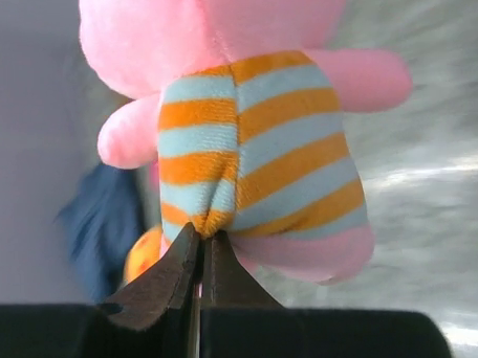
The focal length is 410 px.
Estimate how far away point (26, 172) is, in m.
0.877
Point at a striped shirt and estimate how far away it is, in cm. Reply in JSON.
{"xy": [255, 160], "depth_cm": 12.3}
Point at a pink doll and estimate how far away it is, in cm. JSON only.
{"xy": [208, 25], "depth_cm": 12.9}
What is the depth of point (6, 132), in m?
0.872
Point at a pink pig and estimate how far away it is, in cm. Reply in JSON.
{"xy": [177, 3], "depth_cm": 13.1}
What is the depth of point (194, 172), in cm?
12.8
